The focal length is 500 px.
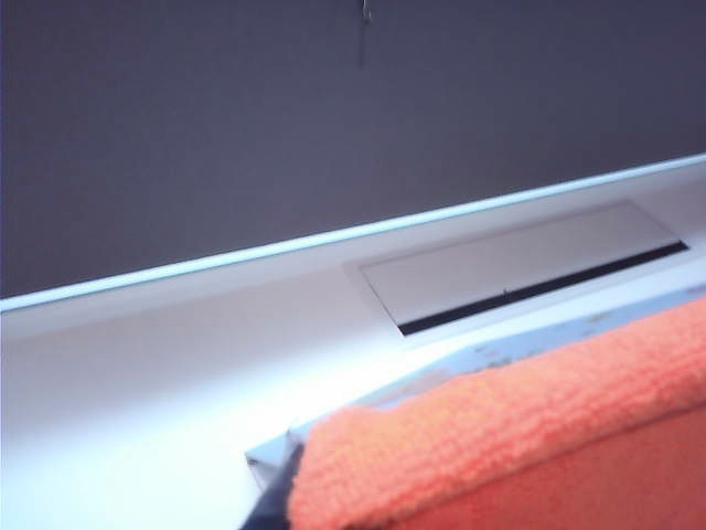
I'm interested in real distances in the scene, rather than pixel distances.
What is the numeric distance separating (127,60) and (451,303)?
1.060 ft

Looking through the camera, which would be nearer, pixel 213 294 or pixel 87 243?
pixel 87 243

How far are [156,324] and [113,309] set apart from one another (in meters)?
0.04

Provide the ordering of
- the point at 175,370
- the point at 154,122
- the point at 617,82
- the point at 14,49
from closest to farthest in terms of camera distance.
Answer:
the point at 14,49
the point at 154,122
the point at 175,370
the point at 617,82

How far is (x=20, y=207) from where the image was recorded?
0.35 m

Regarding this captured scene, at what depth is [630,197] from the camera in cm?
64.8

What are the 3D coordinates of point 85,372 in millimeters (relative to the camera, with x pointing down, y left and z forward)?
(79, 207, 376)

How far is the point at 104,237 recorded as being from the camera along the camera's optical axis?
394 mm

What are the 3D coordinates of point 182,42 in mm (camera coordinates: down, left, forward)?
(-146, 117, 329)

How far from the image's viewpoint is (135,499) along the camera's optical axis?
1.020 ft

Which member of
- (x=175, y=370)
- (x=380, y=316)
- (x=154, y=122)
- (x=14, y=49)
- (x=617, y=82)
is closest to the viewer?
(x=14, y=49)

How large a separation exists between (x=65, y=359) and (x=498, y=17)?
0.44 meters

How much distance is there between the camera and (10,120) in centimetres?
31.4

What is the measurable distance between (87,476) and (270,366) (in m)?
0.14

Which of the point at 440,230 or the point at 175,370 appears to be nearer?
the point at 175,370

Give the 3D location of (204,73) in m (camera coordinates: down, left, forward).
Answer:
(-0.133, 0.109, 0.347)

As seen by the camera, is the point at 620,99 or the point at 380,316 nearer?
the point at 380,316

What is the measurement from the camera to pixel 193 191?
402 mm

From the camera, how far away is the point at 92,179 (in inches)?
14.20

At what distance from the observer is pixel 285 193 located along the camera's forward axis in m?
0.44

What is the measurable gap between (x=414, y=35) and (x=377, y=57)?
0.112ft

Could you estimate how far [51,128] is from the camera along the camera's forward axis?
12.87 inches

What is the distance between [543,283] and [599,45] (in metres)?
0.24
